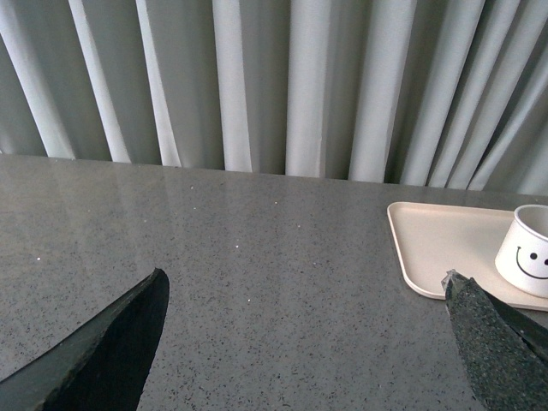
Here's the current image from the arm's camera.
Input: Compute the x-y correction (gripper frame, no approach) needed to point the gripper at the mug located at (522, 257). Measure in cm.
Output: Go 30.0 cm right and 18.9 cm down.
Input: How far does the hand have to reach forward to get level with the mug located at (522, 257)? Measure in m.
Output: About 0.256 m along the axis.
